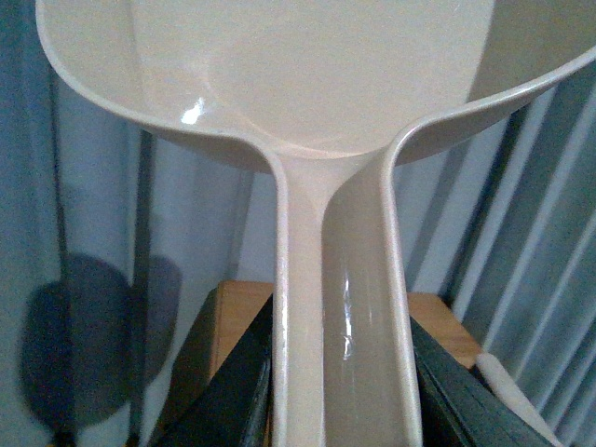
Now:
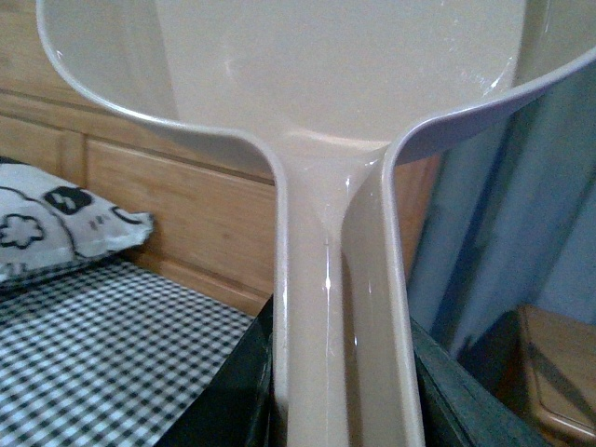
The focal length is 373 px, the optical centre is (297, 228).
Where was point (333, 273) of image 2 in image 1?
moved
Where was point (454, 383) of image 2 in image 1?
on the gripper
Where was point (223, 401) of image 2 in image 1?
on the gripper
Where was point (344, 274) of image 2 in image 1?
moved
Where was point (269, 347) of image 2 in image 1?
on the gripper
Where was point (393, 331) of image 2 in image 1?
on the gripper
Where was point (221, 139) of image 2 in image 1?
on the gripper
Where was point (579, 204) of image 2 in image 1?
out of view
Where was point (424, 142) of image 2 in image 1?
on the gripper
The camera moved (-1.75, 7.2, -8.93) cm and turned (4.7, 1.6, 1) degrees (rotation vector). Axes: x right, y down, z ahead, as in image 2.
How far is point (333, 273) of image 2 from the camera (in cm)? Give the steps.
Match in image 1: it moved, so can't triangulate
Depth ~ 10.0 cm
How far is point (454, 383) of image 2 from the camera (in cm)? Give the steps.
Match in image 1: it moves with the camera, so can't triangulate
Depth ~ 7.0 cm
